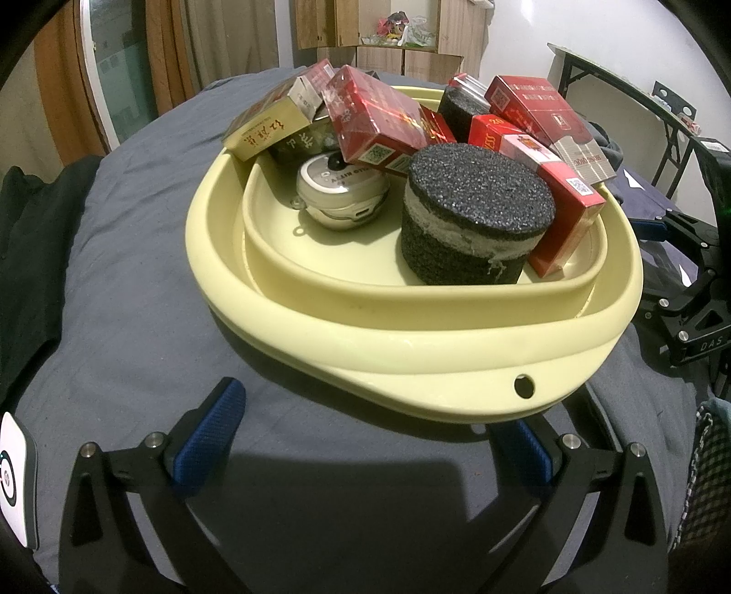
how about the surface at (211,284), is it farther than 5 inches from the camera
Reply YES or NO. NO.
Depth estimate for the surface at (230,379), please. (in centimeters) ~9.4 centimeters.
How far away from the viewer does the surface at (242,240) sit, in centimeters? ~12.6 centimeters.
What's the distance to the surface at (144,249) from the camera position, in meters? ~0.133 meters.
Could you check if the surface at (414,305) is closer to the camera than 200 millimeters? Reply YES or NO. YES.
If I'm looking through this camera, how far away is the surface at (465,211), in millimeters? ~83 millimeters.
